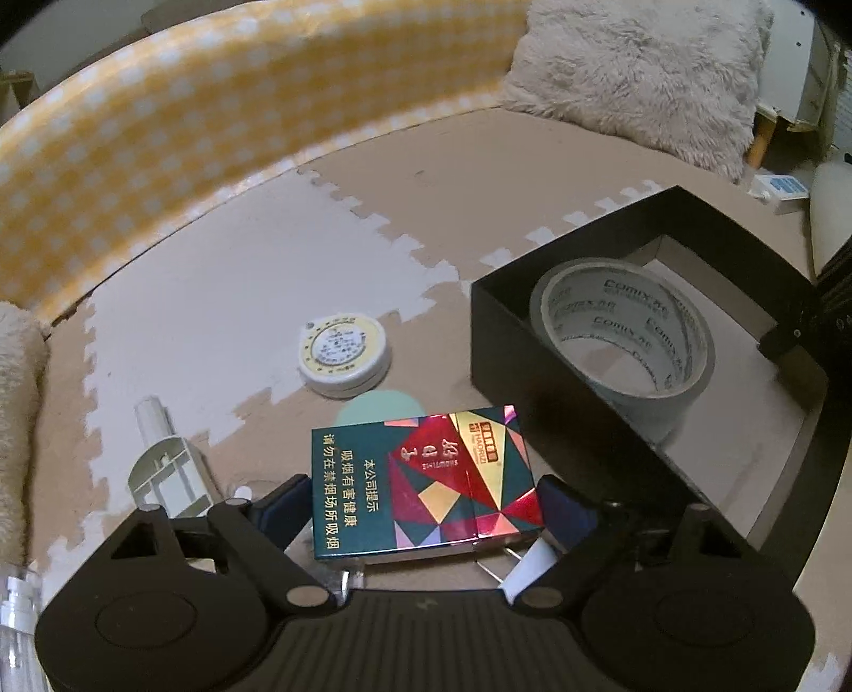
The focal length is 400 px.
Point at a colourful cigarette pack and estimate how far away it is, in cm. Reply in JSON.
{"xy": [426, 479], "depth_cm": 13.8}
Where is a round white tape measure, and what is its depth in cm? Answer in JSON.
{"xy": [344, 354], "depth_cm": 20.7}
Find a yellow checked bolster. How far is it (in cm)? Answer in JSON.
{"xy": [213, 107], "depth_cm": 27.1}
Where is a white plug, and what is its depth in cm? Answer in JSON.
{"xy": [527, 570], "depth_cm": 13.3}
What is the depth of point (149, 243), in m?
0.339
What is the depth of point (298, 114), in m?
0.340
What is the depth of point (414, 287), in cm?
25.6
